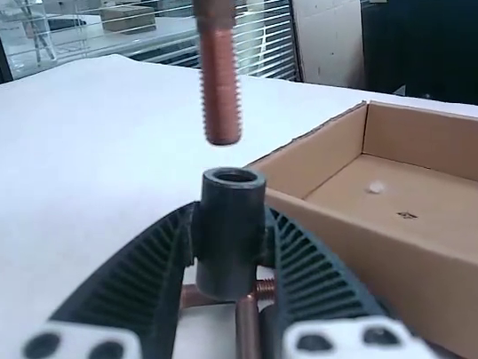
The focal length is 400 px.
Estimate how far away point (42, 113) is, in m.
0.468
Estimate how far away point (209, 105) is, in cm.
10.3
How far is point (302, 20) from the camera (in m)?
1.084
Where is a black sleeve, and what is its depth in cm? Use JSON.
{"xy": [230, 206], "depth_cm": 11.7}
